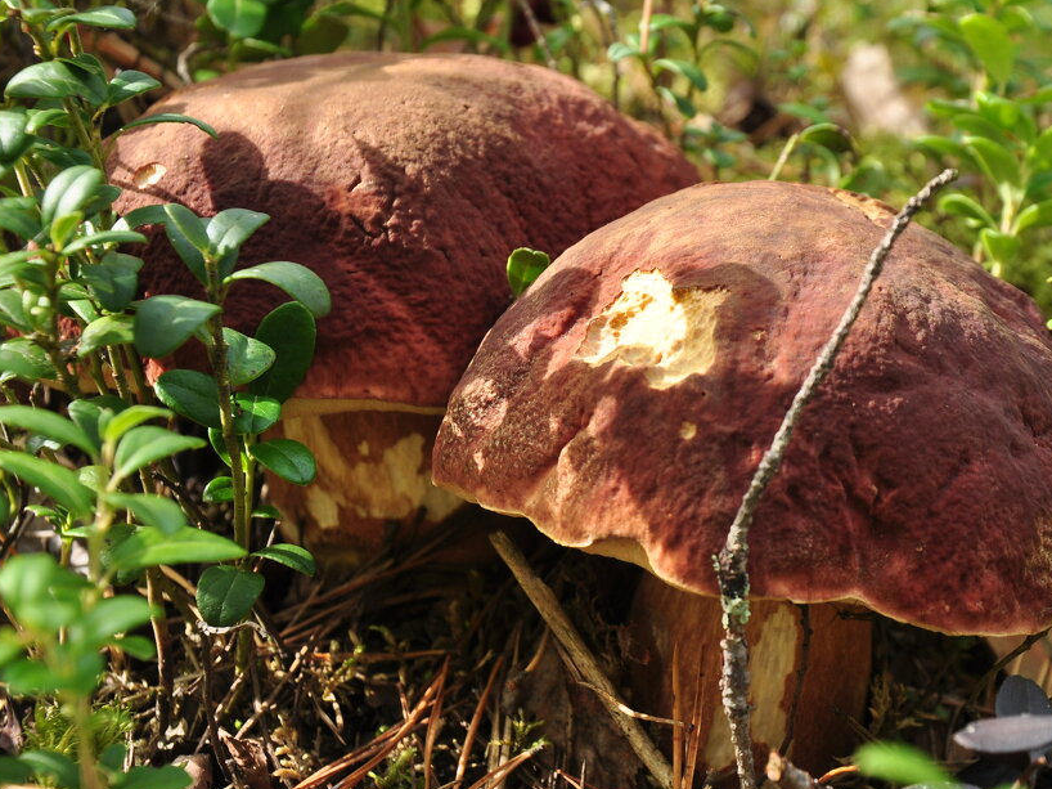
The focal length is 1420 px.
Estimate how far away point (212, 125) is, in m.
0.31
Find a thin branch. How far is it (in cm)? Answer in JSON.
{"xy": [755, 494], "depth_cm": 23.1}
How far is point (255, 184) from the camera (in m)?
0.30
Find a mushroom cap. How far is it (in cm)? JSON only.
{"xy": [866, 454], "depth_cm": 25.3}
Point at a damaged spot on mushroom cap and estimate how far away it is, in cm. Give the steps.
Pixel: (656, 330)
Edges: (585, 337), (718, 319)
Apparent size = sqrt((718 - 585)^2 + (337 - 319)^2) = 134 px
True size ≈ 2.5 cm
Depth = focal length * true size / apparent size = 1420 * 2.5 / 134 = 26.5 cm
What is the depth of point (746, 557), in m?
0.24
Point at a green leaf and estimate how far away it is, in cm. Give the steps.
Pixel: (174, 548)
Edges: (113, 551), (246, 550)
Apparent size = sqrt((246 - 113)^2 + (551 - 550)^2) = 133 px
True size ≈ 2.0 cm
Depth = focal length * true size / apparent size = 1420 * 2.0 / 133 = 21.4 cm
